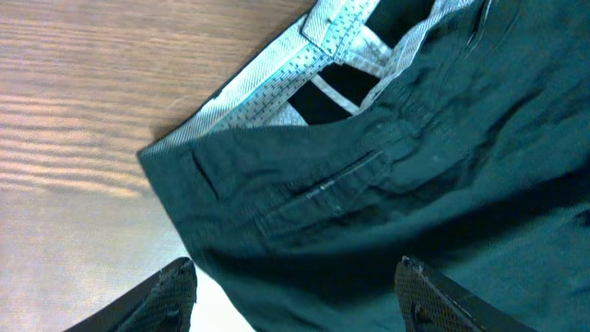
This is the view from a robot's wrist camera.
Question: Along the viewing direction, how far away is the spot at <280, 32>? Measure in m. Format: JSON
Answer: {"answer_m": 0.257}

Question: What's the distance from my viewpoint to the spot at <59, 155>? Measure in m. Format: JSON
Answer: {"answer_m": 0.252}

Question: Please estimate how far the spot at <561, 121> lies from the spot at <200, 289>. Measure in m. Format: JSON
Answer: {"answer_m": 0.372}

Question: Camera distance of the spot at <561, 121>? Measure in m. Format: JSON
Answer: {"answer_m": 0.281}

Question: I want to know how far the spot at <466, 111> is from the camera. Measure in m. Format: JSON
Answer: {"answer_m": 0.272}

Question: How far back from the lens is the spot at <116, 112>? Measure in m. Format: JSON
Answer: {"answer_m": 0.253}

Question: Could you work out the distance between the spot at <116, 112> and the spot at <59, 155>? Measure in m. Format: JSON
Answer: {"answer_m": 0.061}

